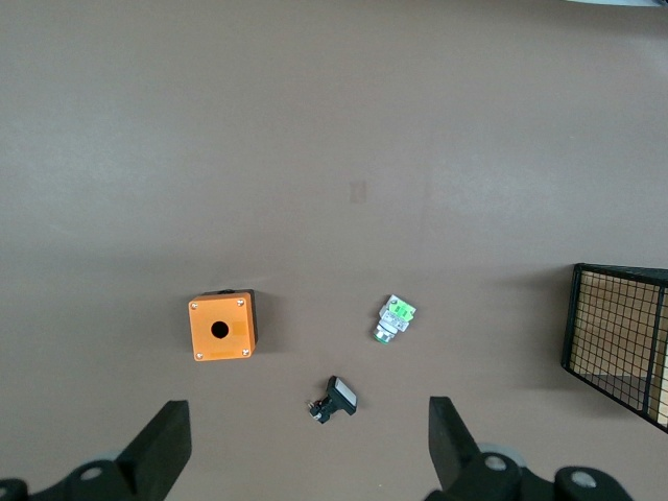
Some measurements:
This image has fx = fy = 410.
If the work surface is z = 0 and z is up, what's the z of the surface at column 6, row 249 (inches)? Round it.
0 in

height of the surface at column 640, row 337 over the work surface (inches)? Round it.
5 in

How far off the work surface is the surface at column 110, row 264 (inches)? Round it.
0 in

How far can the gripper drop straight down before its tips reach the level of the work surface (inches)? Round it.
16 in

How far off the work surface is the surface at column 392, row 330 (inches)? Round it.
1 in

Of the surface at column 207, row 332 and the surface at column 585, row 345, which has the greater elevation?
the surface at column 207, row 332

